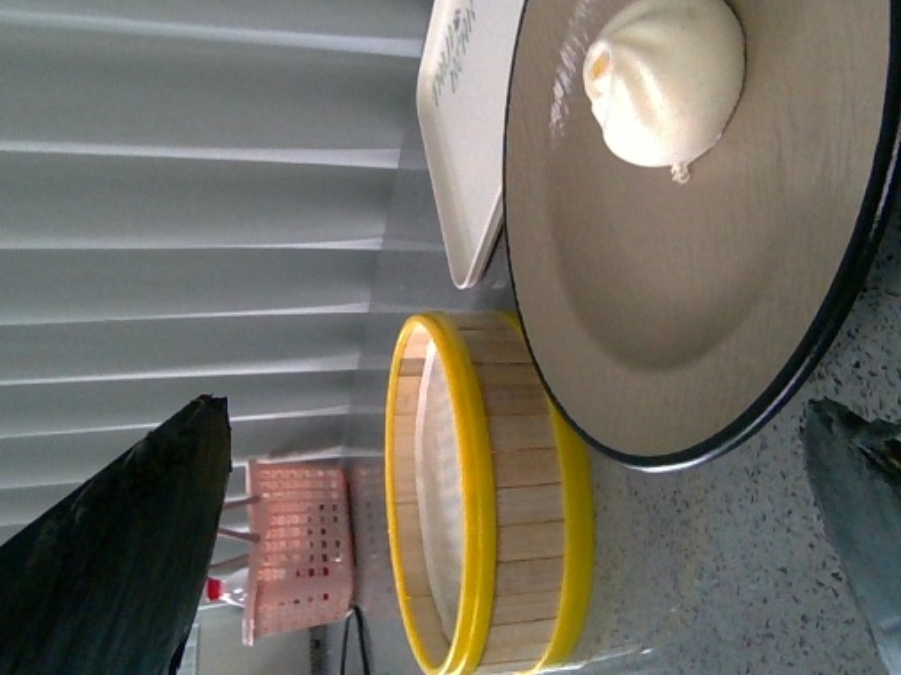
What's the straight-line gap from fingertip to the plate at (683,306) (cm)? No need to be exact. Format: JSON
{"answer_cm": 15}

